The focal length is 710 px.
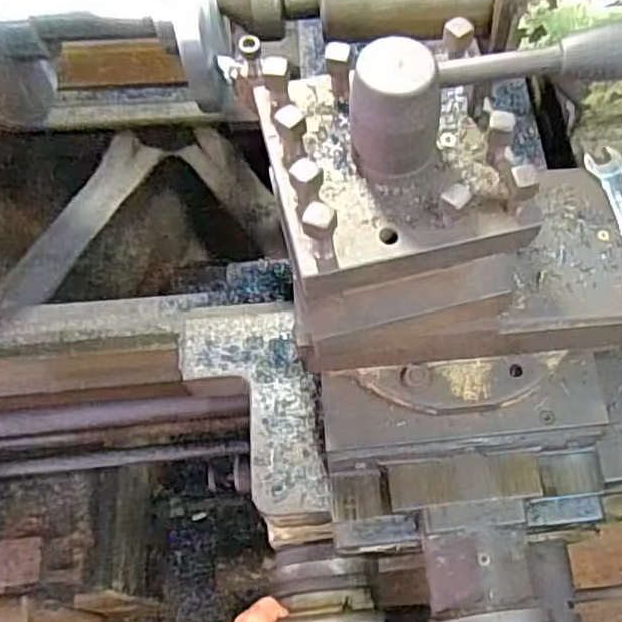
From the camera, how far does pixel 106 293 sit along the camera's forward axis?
3.121 ft

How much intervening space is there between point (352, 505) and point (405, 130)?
309 millimetres

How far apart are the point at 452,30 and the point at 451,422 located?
0.28 metres

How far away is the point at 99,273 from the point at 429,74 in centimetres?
65.5

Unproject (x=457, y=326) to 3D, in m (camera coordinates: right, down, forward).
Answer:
(0.103, 0.011, 0.483)

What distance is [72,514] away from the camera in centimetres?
103.2

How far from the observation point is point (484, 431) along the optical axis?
20.74 inches

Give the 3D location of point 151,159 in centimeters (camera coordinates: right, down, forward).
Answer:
(-18.7, -18.2, 88.9)

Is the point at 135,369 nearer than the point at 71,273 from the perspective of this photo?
Yes

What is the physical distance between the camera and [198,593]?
1.39 m

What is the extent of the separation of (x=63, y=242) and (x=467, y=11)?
535 mm

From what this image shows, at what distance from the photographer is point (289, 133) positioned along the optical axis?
1.329 ft

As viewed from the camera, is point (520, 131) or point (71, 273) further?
point (71, 273)

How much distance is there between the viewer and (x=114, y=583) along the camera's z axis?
1.11 metres

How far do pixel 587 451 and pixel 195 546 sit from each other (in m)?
1.02

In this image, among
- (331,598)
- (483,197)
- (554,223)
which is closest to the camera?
(483,197)

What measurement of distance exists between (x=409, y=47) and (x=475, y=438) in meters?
0.30

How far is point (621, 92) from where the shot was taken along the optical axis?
60.0 cm

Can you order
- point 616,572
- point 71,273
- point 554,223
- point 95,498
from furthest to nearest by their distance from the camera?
point 616,572, point 95,498, point 71,273, point 554,223

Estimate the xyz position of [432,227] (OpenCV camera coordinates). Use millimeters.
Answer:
(69, -47, 390)

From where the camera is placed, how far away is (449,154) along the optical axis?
412 mm

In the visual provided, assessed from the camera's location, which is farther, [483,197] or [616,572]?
[616,572]

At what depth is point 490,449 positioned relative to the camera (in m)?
0.54
